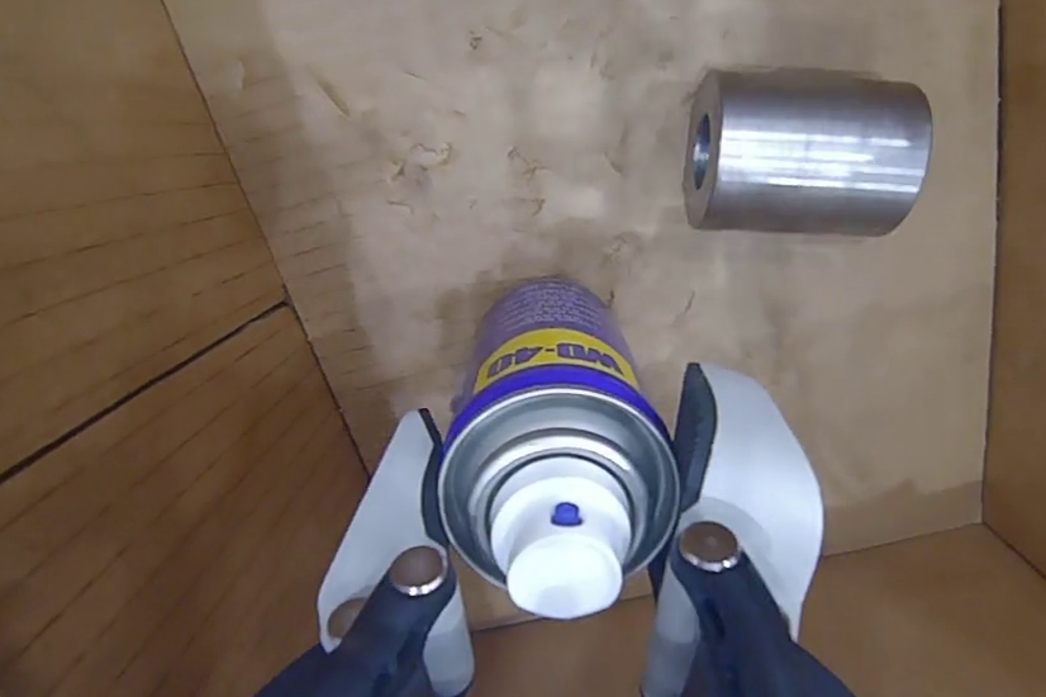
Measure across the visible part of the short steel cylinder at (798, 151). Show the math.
Physical size ≈ 6.2 cm
Edges: (688, 146), (929, 158)
Size in pixels = sqrt((929 - 688)^2 + (158 - 146)^2) = 241 px
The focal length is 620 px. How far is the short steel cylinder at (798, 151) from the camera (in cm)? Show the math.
Depth = focal length * physical size / size in pixels = 620 * 6.2 / 241 = 16.0 cm
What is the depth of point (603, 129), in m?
0.18
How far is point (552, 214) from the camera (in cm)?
19.3
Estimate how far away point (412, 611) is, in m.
0.09
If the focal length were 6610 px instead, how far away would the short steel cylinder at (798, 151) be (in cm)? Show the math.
Depth = focal length * physical size / size in pixels = 6610 * 6.2 / 241 = 170.0 cm
